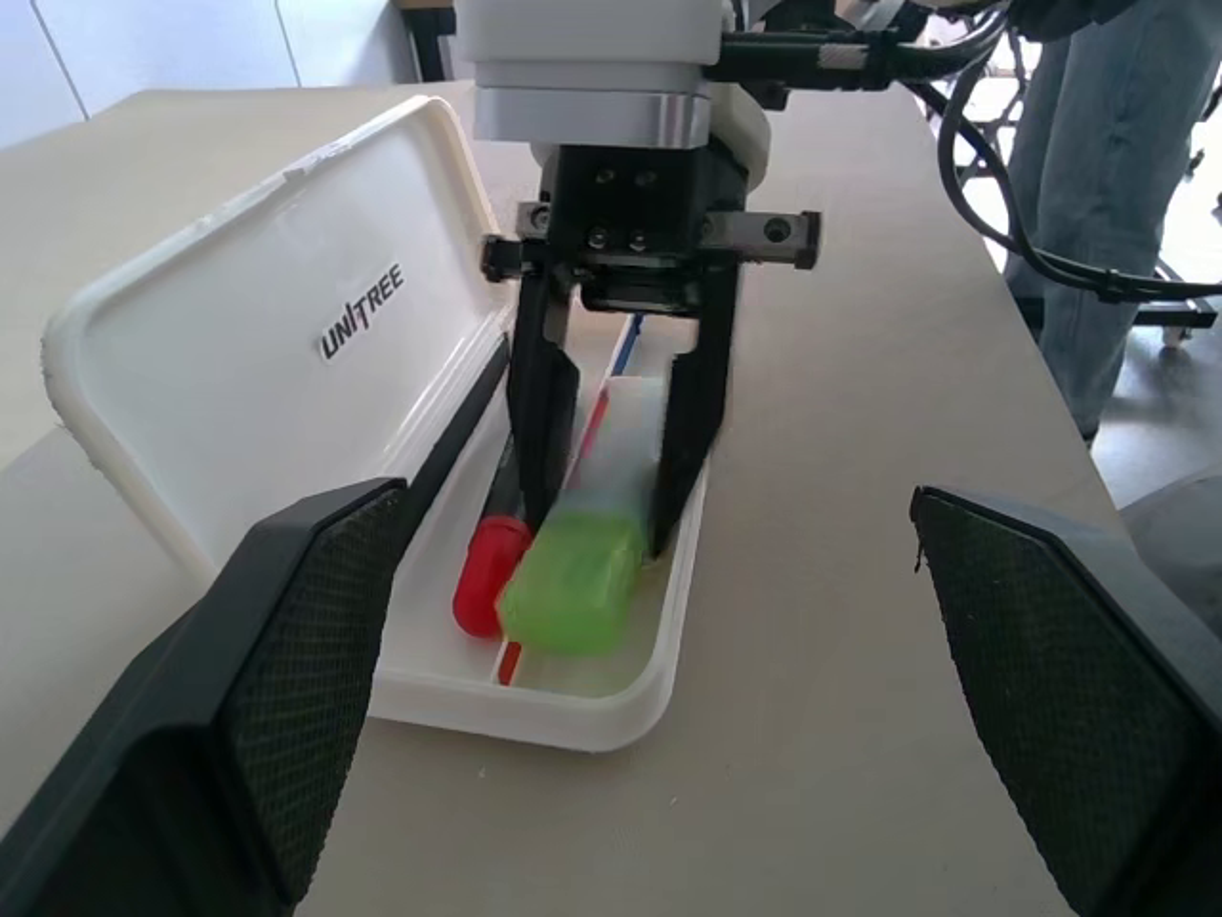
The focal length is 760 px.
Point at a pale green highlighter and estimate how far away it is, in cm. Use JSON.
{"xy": [569, 581], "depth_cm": 17.8}
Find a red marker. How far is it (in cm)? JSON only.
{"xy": [489, 570], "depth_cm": 19.0}
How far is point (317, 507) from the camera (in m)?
0.084
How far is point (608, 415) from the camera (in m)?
0.241
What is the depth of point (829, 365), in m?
0.280
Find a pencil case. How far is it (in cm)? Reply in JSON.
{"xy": [249, 342], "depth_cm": 17.7}
